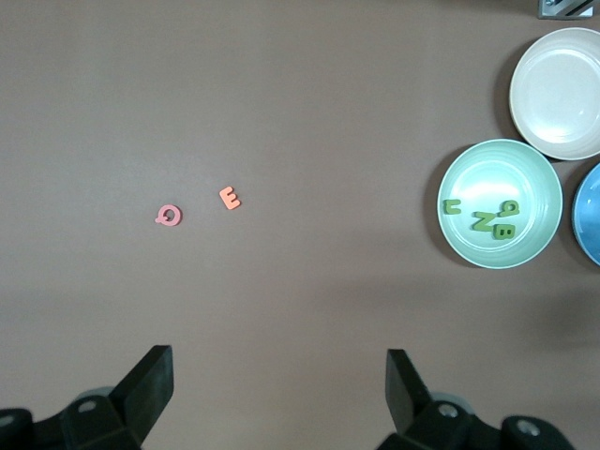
depth of the spot at pixel (63, 74)	53.6 centimetres.
the spot at pixel (147, 167) depth from viewpoint	55.1 centimetres.
lens-to-spot at pixel (305, 218) distance	56.7 centimetres.
distance the spot at pixel (541, 325) to the spot at pixel (112, 345)	69.3 centimetres.
the spot at pixel (112, 345) depth estimate	56.4 centimetres.
